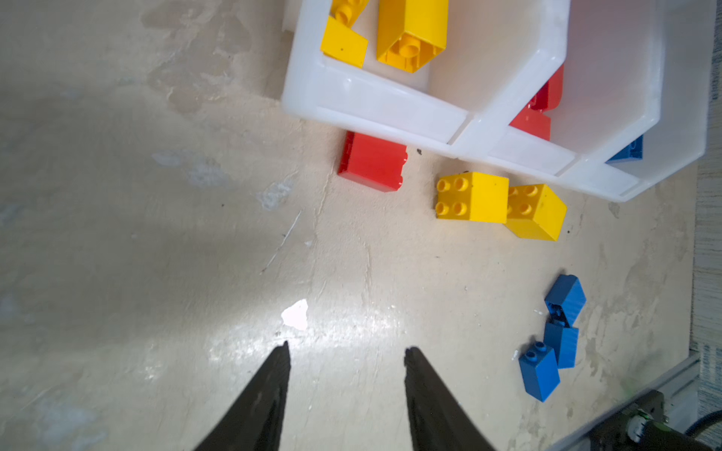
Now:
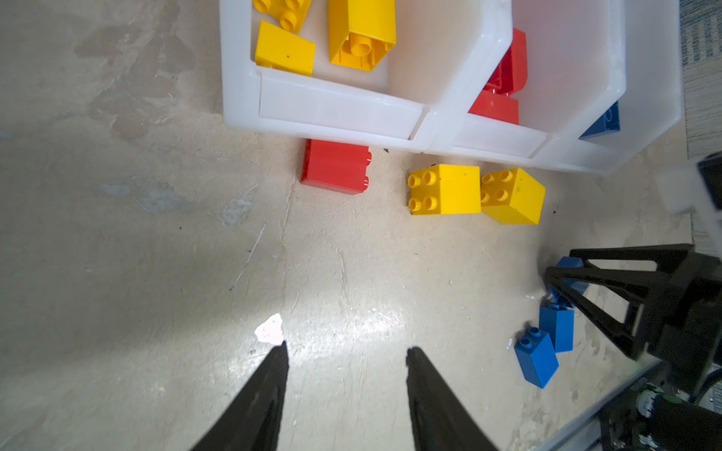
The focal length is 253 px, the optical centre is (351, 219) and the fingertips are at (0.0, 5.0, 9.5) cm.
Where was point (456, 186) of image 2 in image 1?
[486, 194]
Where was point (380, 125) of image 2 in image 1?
[423, 126]
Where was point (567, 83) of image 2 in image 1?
[601, 107]
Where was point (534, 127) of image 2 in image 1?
[565, 146]
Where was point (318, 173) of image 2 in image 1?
[357, 166]
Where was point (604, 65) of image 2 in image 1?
[641, 94]
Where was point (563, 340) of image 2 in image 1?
[566, 357]
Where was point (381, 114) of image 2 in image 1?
[427, 115]
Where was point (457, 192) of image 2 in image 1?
[487, 201]
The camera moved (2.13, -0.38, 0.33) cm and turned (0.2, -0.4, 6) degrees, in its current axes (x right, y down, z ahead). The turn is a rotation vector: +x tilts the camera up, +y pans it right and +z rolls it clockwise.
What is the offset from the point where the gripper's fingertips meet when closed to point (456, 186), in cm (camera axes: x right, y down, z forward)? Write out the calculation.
Same point in image 1: (486, 194)
Lens distortion: small
Without the rotation = (486, 194) rotated by (-0.2, 0.4, -6) degrees = (485, 181)
Parallax in x = 485 - 456 = 29 px
Pixels from centre = 485 - 351 = 134 px
Depth = (focal length * move right - pixels from centre * move ahead) / parallax = (253 * 2.13 - 134 * 0.33) / 29 = (538.89 - 44.22) / 29 = 494.67 / 29 = 17.1 cm
Right of the camera = (x - centre x) * depth / focal length = (456 - 351) * 17.1 / 253 = 7.1 cm
Down from the camera = (y - centre y) * depth / focal length = (186 - 219) * 17.1 / 253 = -2.2 cm
Offset = (right, down, depth) - fingertips = (7.1, -2.2, 17.1) - (0.0, 5.0, 9.5) = (7.1, -7.2, 7.6) cm
Between the fingers? no
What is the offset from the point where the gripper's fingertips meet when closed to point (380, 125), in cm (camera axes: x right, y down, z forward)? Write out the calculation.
Same point in image 1: (423, 126)
Lens distortion: small
Without the rotation = (423, 126) rotated by (-0.2, 0.4, -6) degrees = (415, 120)
Parallax in x = 415 - 380 = 35 px
Pixels from centre = 415 - 351 = 64 px
Depth = (focal length * move right - pixels from centre * move ahead) / parallax = (253 * 2.13 - 64 * 0.33) / 35 = (538.89 - 21.12) / 35 = 517.77 / 35 = 14.8 cm
Right of the camera ≈ 1.7 cm
Down from the camera ≈ -5.2 cm
Offset = (right, down, depth) - fingertips = (1.7, -5.2, 14.8) - (0.0, 5.0, 9.5) = (1.7, -10.2, 5.3) cm
Between the fingers? no
